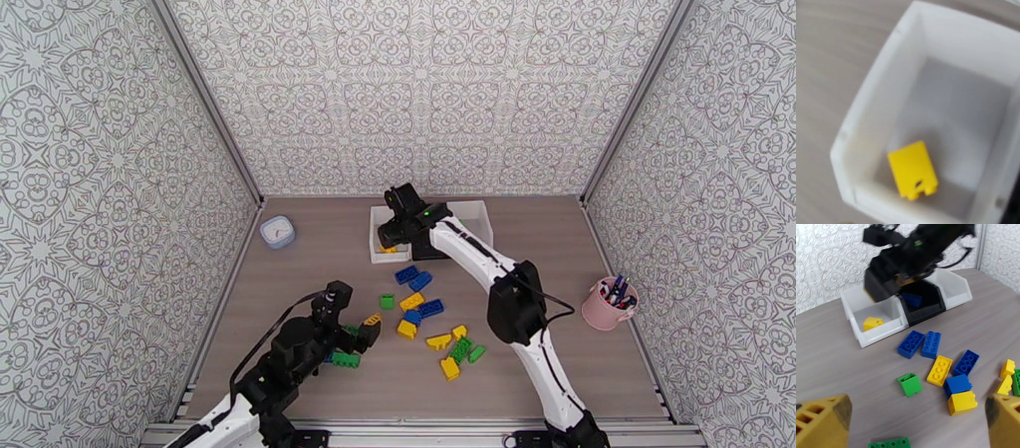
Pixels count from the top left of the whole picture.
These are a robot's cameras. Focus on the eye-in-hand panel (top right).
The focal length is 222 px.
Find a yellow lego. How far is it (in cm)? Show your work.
Pixel: (912, 170)
Endpoints: (904, 147), (921, 194)
Size in the image = sqrt((921 - 904)^2 + (194 - 147)^2) = 50 px
True size ≈ 4.2 cm
Depth = focal length * true size / size in the image = 222 * 4.2 / 50 = 18.6 cm
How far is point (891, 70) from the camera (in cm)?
16.0
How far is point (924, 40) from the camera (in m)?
0.199
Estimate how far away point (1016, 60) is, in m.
0.175
